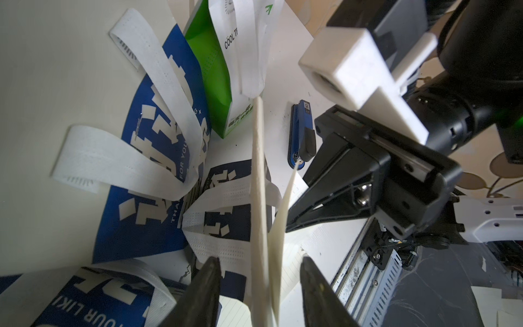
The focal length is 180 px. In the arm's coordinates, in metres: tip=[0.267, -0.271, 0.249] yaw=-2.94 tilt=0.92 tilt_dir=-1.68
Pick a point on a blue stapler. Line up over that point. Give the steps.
Blue stapler: pixel (300, 132)
Where the gripper would land: (226, 256)
Offset right in the picture: about 0.169 m
Offset up in the picture: about 0.221 m
Picture right, in the arm's axes = (cos(yaw), sin(yaw)) = (cos(-2.94), sin(-2.94)) = (-0.980, -0.200)
Picture up, in the arm's axes = (-sin(yaw), cos(yaw)) = (0.200, -0.980)
Move = offset right * picture right + offset up * picture up = 0.169 * (-0.980, -0.200) + 0.221 * (0.200, -0.980) = (-0.121, -0.250) m
Goal = tip + move = (0.267, -0.271) + (-0.121, -0.250) = (0.146, -0.521) m
Distance to move = sqrt((-0.121)^2 + (-0.250)^2) = 0.278 m
Already lined up (within 0.02 m)? 0.278 >= 0.02, so no
